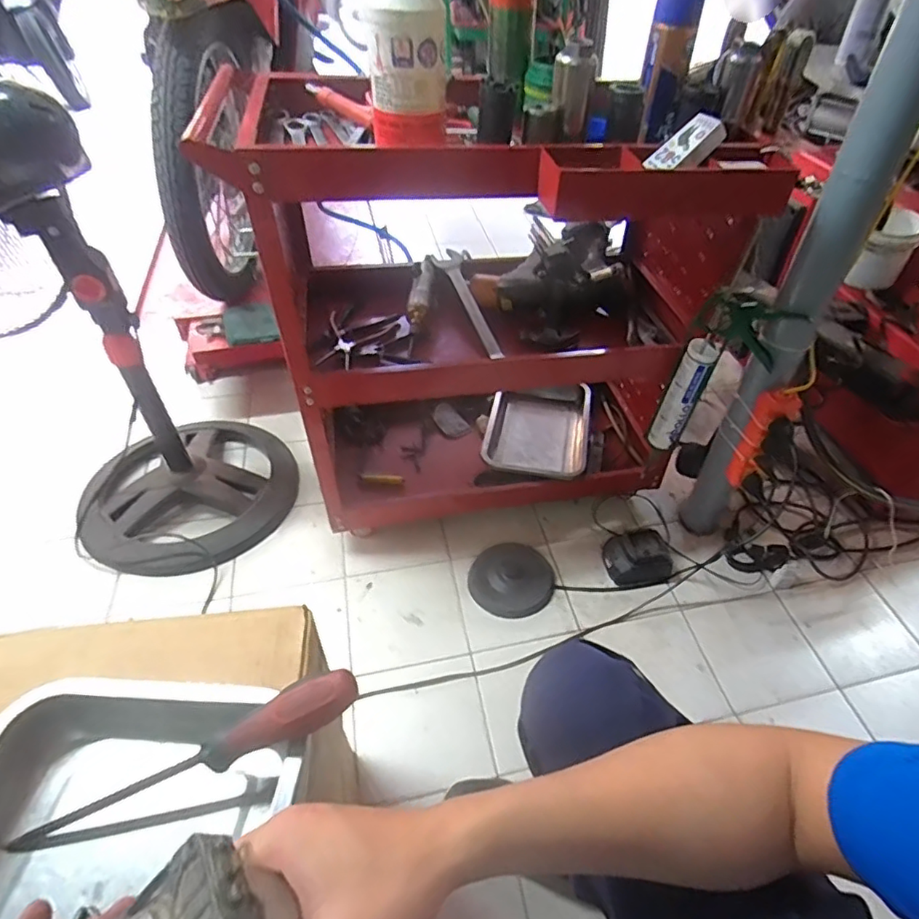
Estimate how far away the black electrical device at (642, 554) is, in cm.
110.8
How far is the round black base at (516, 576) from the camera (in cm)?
107.1
